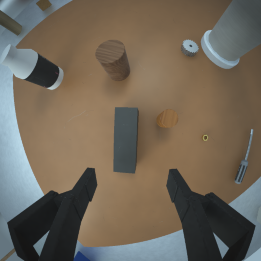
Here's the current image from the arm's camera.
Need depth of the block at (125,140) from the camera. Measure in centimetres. 15.6
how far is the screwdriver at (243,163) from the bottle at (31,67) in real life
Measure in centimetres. 39.9
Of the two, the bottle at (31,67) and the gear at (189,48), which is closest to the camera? bottle
